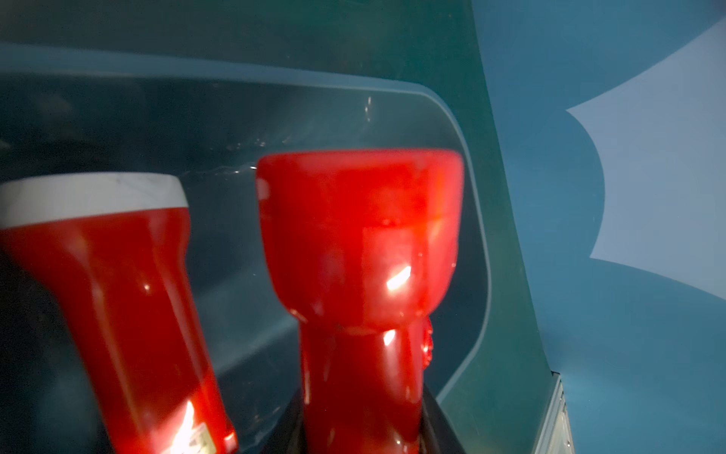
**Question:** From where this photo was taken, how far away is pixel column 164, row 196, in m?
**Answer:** Looks like 0.092 metres.

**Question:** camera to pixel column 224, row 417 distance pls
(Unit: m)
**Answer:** It's 0.107 metres away.

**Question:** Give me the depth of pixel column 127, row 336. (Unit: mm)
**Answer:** 85 millimetres, roughly.

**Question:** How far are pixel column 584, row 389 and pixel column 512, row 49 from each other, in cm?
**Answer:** About 56.1 centimetres.

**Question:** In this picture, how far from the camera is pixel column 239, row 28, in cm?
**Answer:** Estimated at 14.3 centimetres.

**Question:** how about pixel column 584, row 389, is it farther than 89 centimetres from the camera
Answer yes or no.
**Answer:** No

